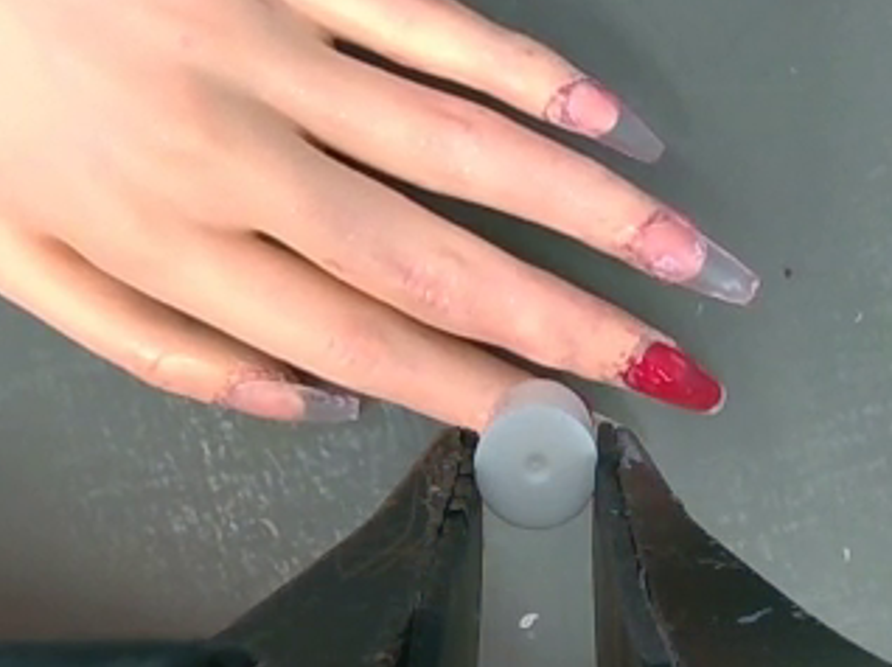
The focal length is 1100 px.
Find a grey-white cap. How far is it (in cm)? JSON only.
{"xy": [537, 447], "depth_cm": 12.5}
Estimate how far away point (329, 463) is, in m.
0.219
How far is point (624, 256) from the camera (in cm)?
18.9
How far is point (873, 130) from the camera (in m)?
0.200
